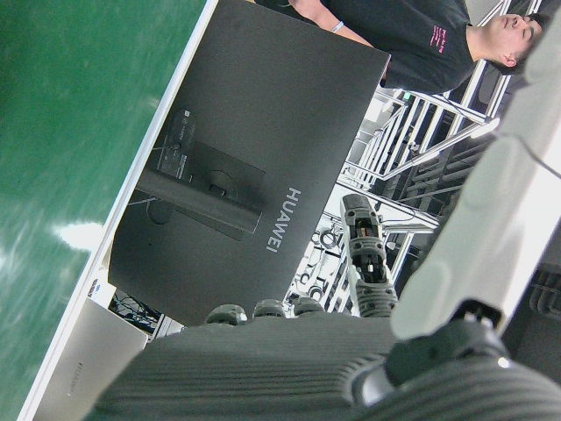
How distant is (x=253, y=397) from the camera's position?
7.2cm

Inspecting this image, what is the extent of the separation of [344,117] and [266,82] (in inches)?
4.77

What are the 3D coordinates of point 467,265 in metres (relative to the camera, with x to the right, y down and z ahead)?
(0.032, 0.009, 0.069)

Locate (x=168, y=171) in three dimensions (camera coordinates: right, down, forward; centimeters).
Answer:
(-17.6, -6.6, 63.4)

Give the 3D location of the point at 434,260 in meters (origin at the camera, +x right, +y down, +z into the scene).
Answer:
(0.028, 0.009, 0.075)

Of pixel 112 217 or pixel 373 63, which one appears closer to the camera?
pixel 112 217

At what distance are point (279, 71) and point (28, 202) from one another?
17.71 inches

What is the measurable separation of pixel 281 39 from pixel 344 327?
0.525m

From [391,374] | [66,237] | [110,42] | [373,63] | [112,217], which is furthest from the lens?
[373,63]

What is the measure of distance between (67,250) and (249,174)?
409 millimetres

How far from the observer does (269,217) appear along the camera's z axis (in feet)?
2.016

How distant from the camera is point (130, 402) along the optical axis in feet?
0.242

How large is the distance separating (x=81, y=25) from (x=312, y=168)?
1.453 feet

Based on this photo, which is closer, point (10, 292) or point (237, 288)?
point (10, 292)

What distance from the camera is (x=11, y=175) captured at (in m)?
0.151

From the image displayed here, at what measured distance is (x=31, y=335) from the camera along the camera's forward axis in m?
0.210

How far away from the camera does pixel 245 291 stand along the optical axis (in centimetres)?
65.5

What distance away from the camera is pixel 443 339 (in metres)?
0.067

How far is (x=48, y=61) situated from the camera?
0.146 metres

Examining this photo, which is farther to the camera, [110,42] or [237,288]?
[237,288]

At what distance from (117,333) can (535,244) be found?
0.812 metres

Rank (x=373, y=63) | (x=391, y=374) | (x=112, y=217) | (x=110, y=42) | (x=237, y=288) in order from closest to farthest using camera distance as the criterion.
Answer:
(x=391, y=374), (x=110, y=42), (x=112, y=217), (x=373, y=63), (x=237, y=288)

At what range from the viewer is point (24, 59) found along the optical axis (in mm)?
136
